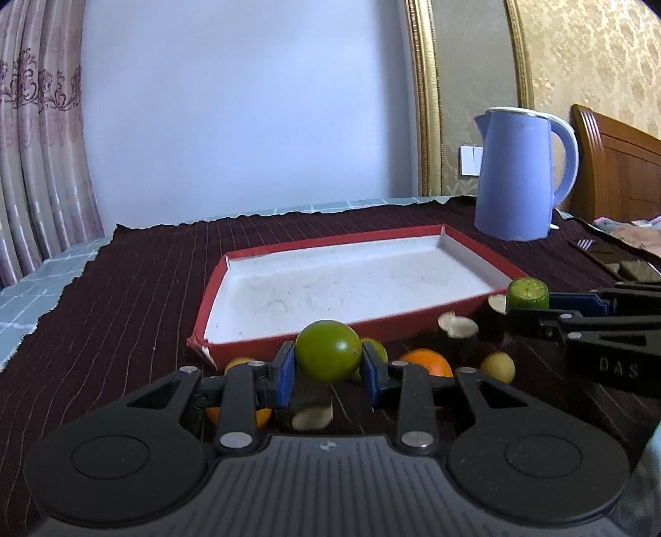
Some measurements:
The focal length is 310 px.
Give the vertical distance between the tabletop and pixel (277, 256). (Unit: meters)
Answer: 0.020
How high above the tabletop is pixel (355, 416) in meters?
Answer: 0.000
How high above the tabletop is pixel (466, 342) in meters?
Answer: 0.022
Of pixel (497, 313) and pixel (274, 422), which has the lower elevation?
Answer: pixel (274, 422)
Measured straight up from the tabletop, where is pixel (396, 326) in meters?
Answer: 0.019
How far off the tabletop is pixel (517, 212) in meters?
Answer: 0.048
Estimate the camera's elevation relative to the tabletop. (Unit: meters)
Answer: 0.167
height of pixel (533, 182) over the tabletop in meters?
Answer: 0.102
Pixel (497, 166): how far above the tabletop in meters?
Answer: 0.120
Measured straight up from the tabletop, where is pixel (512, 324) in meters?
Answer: 0.054
